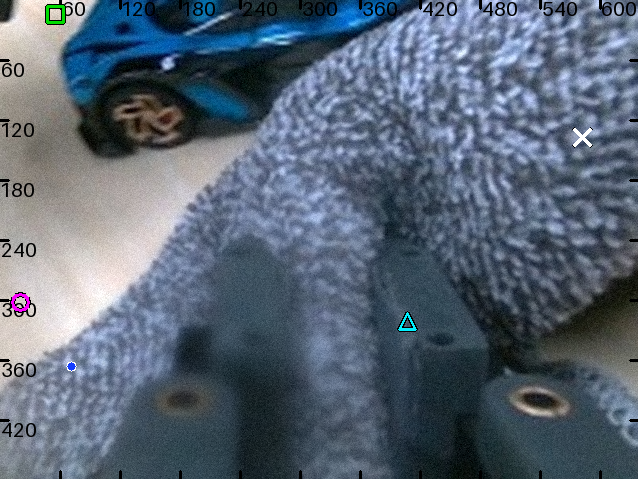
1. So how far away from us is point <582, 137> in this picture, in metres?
~0.079m.
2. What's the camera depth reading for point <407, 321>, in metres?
~0.076m.
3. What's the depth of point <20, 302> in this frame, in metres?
~0.161m.
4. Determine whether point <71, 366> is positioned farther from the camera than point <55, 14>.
Nope.
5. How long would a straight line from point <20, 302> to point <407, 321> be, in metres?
~0.118m.
